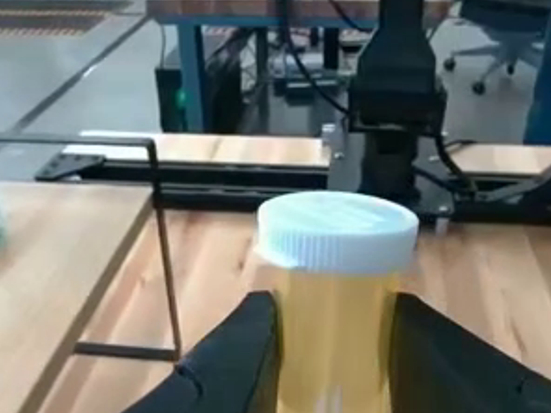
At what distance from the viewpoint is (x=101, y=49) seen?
3.823 m

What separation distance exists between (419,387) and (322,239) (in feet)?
0.086

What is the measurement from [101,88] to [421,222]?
2.939m

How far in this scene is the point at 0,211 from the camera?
35.7 cm

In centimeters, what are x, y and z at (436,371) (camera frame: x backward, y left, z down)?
(-7.8, -2.1, 2.2)

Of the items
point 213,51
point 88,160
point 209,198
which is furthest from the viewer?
point 213,51

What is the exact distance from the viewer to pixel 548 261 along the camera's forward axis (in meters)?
0.537

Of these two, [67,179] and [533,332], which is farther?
[67,179]

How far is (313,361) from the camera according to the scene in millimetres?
100

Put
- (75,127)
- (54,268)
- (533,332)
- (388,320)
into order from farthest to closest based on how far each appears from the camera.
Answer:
(75,127) → (533,332) → (54,268) → (388,320)

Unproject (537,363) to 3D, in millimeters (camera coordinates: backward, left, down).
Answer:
(-431, -190, 115)

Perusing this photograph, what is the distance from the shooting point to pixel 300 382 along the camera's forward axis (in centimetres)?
10.1

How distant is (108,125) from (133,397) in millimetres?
2560

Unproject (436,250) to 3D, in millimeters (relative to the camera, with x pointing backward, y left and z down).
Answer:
(-557, -150, 41)

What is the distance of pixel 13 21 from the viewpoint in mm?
4442

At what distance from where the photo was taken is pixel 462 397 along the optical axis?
0.233 ft

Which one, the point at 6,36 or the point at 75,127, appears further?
the point at 6,36

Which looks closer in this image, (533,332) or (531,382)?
(531,382)

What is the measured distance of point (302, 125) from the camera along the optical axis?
2500 millimetres

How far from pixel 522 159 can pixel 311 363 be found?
667mm

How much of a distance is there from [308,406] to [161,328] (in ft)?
1.294

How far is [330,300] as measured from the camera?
0.318 feet

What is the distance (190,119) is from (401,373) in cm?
172.4
